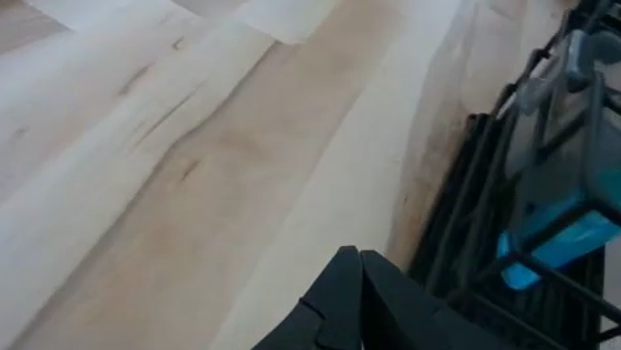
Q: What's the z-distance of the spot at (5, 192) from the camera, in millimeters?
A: 151 millimeters
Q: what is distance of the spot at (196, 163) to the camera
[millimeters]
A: 180 millimeters
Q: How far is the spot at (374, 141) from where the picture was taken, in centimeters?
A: 22.0 centimeters
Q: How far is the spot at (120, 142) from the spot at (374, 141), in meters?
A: 0.119 meters
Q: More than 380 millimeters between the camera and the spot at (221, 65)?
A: No
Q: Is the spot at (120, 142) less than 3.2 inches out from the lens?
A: No
